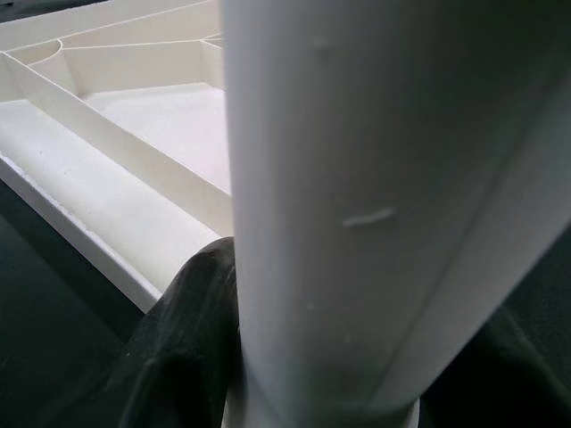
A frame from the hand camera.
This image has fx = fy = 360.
* **the leg located at x=393, y=205 observed depth (millimetres):** 46
* **point x=384, y=406 z distance from camera (millimetres):** 59
* **nearer the camera, point x=287, y=388 or point x=26, y=242:** point x=287, y=388
* **depth reading for point x=428, y=187 (millimetres):** 45
* **point x=194, y=239 depth estimate (millimetres):** 163
* **point x=151, y=224 z distance from camera (millimetres):** 168
* **dist point x=428, y=187 to the leg located at x=393, y=205 (millimetres):** 5
* **point x=106, y=319 range from camera (millimetres):** 149
